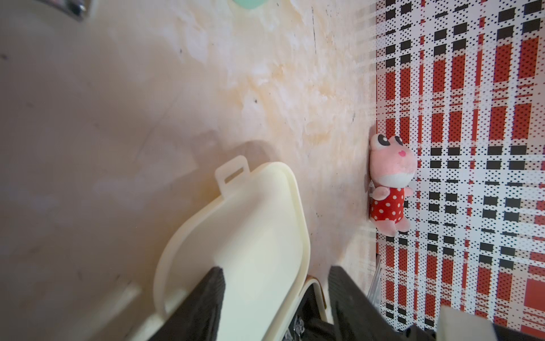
Query: Depth of the pink frog toy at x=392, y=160 from the viewer? Give it in cm.
Result: 38.8
Query: Please say whether the pink frog toy lies to the right of the robot's hand.
Result: yes
Query: How far ahead of the fingertips is the lid at x=247, y=235, measured along the gripper's pointing direction? Give it in cm.
Result: 3.2
